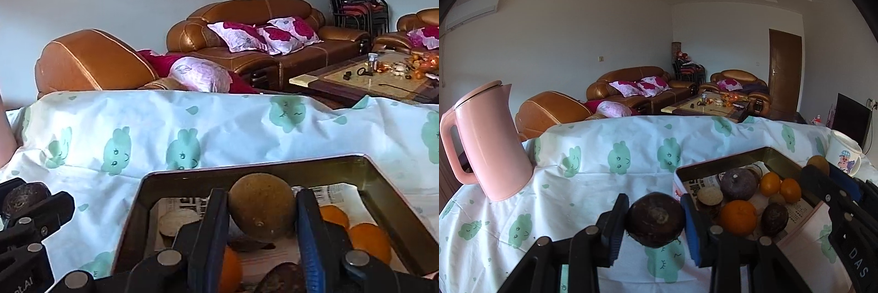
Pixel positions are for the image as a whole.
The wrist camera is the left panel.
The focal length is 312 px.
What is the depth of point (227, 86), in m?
1.485
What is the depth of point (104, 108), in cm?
38.0
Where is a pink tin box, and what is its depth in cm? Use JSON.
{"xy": [403, 215], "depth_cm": 20.5}
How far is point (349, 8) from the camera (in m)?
3.819
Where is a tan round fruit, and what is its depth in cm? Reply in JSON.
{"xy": [262, 208], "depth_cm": 11.2}
